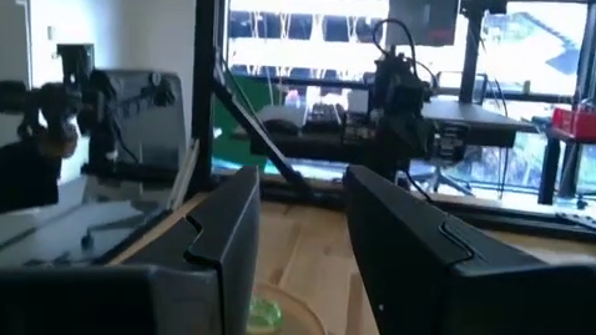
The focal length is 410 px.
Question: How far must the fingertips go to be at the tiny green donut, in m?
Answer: About 0.383 m

